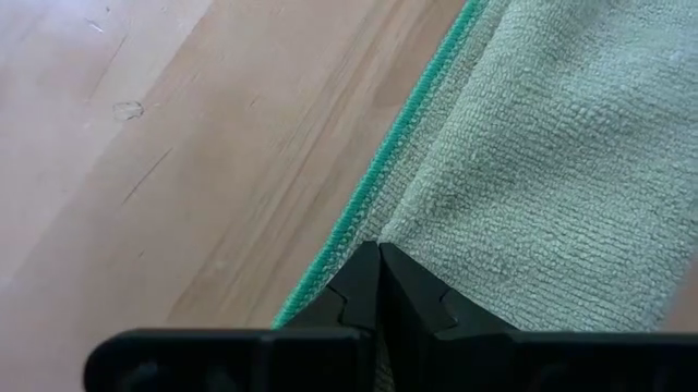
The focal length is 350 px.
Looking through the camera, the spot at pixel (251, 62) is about 0.116 m away.
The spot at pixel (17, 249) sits 0.105 m from the camera.
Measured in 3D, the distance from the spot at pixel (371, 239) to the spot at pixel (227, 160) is 0.052 m.
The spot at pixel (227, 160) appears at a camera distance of 0.112 m.
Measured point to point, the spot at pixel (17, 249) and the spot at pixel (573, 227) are 0.170 m apart.
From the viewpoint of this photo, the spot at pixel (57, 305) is 0.104 m away.
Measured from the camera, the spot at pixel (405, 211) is 0.111 m away.
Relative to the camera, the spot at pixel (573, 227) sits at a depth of 0.111 m.
